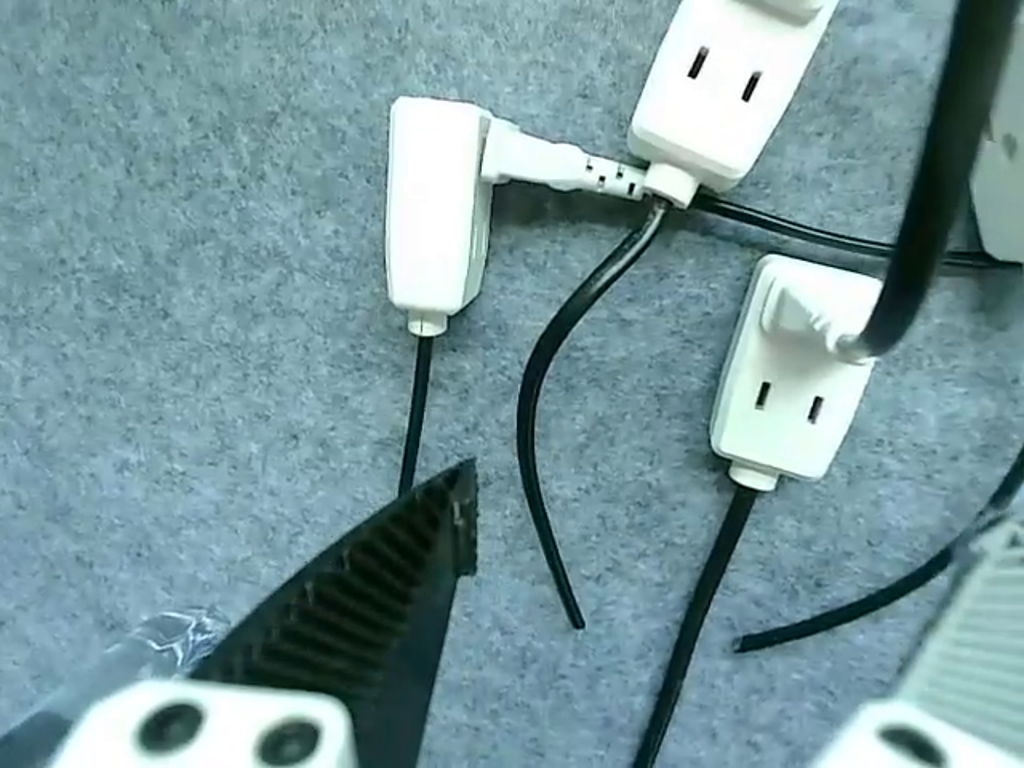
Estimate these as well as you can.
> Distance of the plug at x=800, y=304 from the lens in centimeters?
14 cm
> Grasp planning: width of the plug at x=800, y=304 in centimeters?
3 cm
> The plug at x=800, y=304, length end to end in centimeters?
5 cm
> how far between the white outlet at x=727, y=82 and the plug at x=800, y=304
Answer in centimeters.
5 cm
